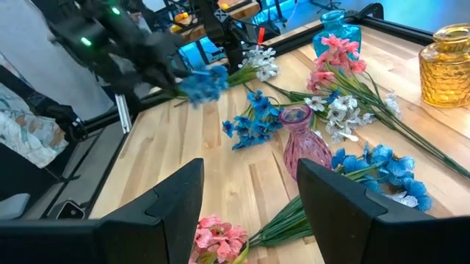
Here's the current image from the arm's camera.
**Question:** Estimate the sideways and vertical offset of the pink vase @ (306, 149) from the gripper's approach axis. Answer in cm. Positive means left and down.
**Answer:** (-7.7, 6.7)

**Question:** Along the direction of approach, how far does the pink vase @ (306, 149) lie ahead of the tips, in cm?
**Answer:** 16.5

